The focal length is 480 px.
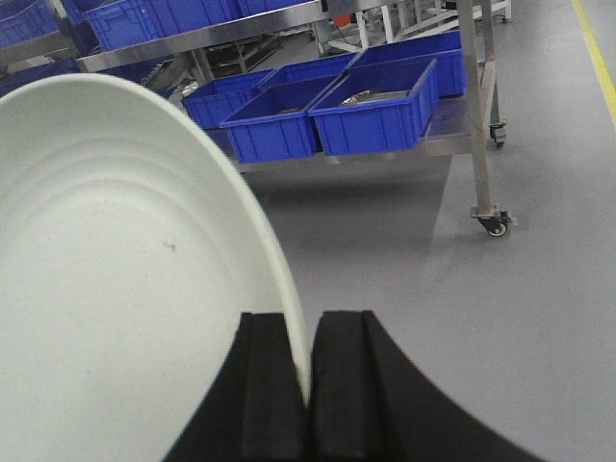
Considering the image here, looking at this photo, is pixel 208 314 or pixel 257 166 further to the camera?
pixel 257 166

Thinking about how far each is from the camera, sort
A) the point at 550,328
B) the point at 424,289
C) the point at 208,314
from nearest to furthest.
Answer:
the point at 208,314 < the point at 550,328 < the point at 424,289

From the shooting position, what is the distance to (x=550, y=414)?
1099 mm

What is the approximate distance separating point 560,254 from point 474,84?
61.2cm

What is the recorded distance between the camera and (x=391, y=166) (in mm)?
2363

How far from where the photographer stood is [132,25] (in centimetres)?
185.5

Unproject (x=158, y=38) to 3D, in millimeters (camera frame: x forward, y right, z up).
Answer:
(1822, -558, 674)

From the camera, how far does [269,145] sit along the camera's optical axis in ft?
5.940

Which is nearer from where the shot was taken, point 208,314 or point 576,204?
point 208,314

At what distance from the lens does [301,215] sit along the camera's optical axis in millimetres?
2226

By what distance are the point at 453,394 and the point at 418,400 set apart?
1.260 metres

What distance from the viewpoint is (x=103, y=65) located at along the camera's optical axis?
1.934 m

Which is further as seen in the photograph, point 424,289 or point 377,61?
point 377,61

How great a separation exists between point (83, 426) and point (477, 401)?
46.57 inches

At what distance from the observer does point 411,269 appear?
1.666 m

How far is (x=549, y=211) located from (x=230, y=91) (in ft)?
4.825

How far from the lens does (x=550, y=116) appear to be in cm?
231.8

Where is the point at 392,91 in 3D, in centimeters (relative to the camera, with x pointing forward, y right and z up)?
(186.8, 33.4, 48.4)

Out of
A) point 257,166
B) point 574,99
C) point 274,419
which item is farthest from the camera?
point 574,99

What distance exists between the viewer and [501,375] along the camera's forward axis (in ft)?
4.000

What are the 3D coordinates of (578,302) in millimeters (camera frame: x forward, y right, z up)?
(1340, 756, -240)

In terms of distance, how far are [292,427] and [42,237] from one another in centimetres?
15.0

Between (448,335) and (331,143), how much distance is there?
73.9 centimetres
